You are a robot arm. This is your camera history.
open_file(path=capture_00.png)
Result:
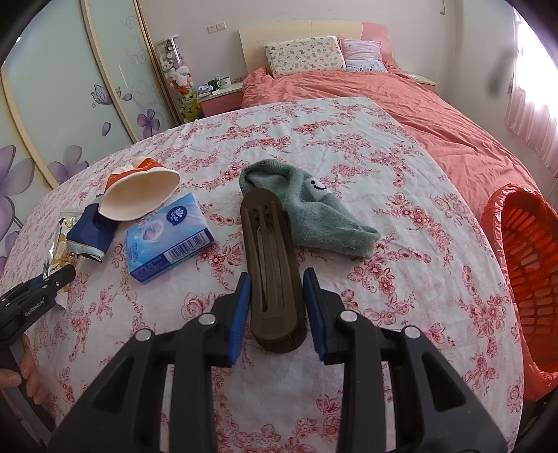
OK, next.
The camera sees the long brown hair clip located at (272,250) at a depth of 5.0 inches.
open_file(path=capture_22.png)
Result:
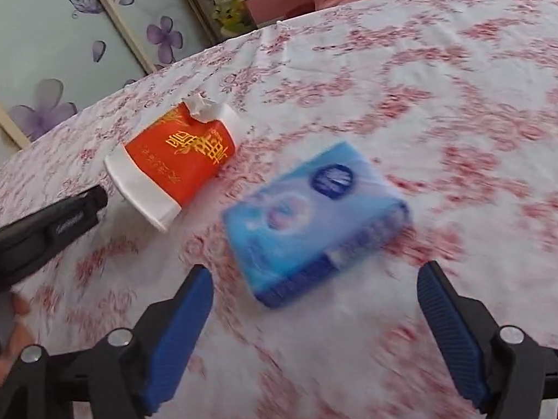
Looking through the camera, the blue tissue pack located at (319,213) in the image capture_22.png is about 5.5 inches away.
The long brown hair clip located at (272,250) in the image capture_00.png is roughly 1.1 inches across.
